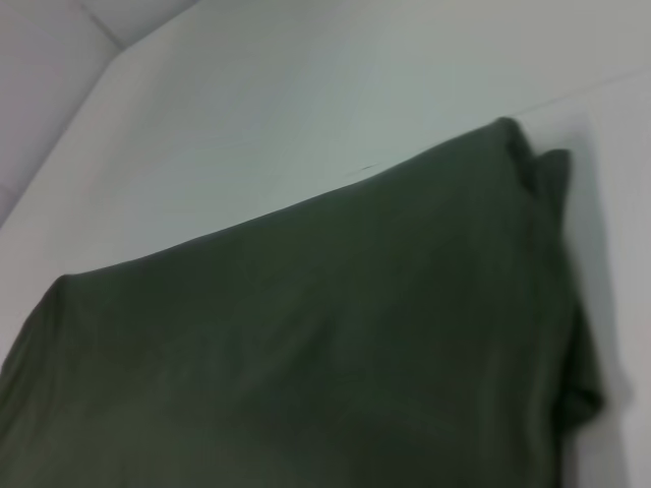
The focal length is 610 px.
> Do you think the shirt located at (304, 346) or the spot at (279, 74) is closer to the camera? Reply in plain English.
The shirt located at (304, 346).
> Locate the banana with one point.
I can't spot any banana.
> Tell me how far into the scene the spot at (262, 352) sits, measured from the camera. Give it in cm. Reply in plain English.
Estimated at 39.0cm.
